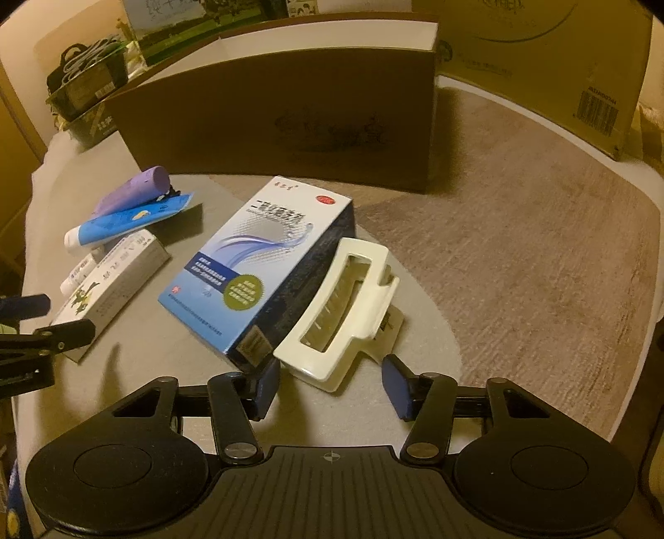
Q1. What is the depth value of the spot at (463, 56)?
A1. 34.0 centimetres.

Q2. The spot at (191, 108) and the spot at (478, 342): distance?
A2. 28.8 centimetres.

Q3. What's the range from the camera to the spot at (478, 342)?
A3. 16.6 centimetres.

